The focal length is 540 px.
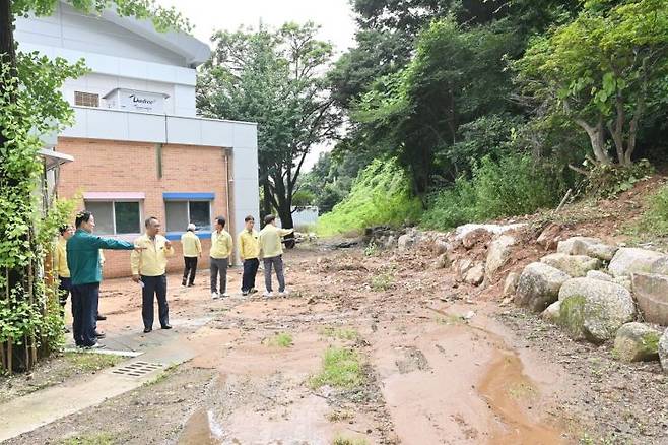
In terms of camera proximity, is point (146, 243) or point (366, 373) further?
point (146, 243)

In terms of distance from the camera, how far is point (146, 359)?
627 cm

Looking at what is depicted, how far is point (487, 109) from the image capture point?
17.2 m

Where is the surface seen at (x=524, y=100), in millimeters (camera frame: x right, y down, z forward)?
(4887, -3141, 13758)

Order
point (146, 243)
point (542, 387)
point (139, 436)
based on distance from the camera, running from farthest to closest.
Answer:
point (146, 243) > point (542, 387) > point (139, 436)

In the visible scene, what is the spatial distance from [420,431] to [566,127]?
9.27 meters

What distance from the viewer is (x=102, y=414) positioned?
179 inches

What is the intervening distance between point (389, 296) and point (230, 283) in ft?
17.6

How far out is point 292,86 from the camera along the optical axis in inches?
993

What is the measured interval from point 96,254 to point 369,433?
4.45m

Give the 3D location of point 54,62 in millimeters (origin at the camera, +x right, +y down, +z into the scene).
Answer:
(-3603, -2060, 6902)

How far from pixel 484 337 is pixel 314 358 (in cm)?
207

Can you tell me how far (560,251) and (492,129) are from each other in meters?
8.49

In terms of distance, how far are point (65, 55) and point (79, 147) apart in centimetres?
548

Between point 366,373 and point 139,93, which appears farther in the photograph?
point 139,93

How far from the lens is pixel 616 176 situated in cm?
980

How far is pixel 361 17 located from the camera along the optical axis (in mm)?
24812

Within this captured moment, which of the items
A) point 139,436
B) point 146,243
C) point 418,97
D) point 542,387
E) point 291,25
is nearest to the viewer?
point 139,436

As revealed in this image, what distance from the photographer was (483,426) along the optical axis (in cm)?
408

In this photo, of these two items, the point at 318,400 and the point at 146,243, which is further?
the point at 146,243

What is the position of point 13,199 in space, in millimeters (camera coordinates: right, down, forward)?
(-3383, -241, 5660)

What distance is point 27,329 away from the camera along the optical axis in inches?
222

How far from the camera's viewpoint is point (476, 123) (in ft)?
52.0
